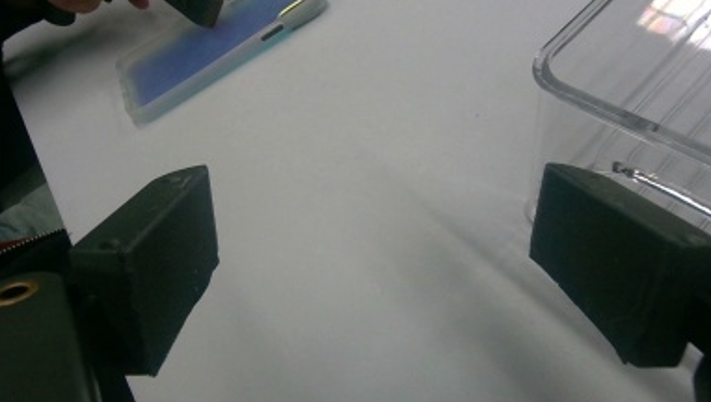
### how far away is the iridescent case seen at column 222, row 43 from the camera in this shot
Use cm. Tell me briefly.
Estimated at 26.9 centimeters.

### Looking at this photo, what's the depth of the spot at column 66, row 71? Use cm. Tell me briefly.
Approximately 31.7 centimeters.

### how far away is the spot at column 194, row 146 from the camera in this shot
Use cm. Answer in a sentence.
It's 22.8 centimeters away.

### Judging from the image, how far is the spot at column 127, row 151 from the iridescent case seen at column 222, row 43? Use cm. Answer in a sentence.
They're about 9.4 centimeters apart.

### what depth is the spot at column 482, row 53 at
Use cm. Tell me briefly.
19.8 centimeters, roughly.

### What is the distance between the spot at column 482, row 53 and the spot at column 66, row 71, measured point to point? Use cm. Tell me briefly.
Just about 32.1 centimeters.

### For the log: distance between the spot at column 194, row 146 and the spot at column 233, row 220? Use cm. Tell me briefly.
Somewhere around 6.2 centimeters.

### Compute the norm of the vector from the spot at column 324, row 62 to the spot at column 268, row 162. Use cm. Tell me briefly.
~7.0 centimeters

